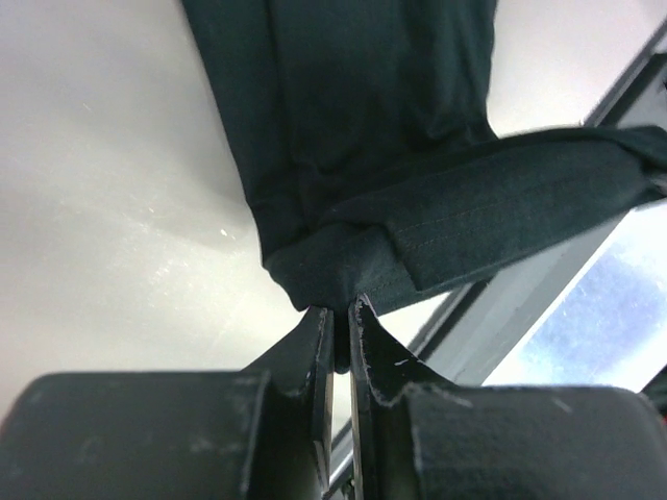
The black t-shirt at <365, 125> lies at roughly 257 mm from the camera.
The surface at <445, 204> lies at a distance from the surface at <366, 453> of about 107 mm.
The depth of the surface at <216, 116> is 227 mm.
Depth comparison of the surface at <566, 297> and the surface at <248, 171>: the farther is the surface at <566, 297>.
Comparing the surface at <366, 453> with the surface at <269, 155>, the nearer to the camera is the surface at <366, 453>.
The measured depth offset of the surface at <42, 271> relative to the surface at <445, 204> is 77 mm.
